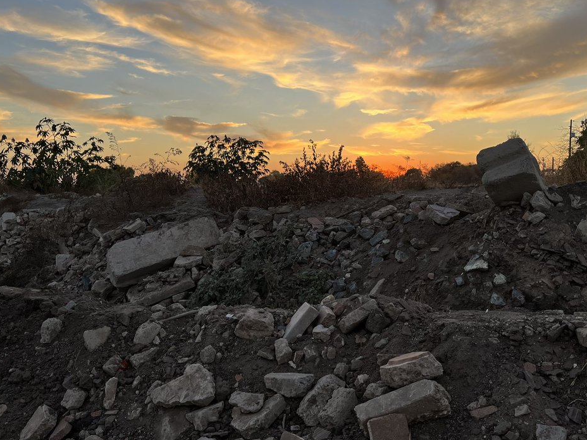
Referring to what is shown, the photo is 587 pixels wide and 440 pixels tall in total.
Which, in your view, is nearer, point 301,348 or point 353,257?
point 301,348

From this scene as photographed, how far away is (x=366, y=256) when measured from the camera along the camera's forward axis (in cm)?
706

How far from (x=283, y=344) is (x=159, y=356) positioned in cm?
113

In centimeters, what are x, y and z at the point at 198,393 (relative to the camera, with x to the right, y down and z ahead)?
(-67, 124, 367)

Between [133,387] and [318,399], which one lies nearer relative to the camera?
[318,399]

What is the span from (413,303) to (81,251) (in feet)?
22.0

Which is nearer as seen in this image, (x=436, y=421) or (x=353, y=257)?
(x=436, y=421)

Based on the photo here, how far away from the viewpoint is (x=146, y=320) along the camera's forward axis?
4.68 metres

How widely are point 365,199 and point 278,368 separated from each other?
5370mm

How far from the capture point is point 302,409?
3349mm

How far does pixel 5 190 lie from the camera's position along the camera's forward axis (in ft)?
44.4

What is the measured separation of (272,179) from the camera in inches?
386

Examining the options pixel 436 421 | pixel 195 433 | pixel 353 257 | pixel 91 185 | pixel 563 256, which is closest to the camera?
pixel 436 421

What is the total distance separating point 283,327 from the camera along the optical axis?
4137 millimetres

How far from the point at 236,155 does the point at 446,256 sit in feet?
20.0

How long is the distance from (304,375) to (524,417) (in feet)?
4.69

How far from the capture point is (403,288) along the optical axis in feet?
20.3

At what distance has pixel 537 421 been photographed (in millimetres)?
2817

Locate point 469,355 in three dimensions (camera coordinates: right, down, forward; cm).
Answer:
(114, 88, 325)

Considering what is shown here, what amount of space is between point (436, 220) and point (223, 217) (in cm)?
370

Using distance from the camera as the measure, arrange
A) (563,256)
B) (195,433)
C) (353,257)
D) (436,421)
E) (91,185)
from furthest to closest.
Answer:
(91,185) > (353,257) > (563,256) > (195,433) > (436,421)

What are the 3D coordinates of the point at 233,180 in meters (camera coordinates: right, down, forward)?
(-1.12, -0.73, 9.78)

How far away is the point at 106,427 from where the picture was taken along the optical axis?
3913 mm
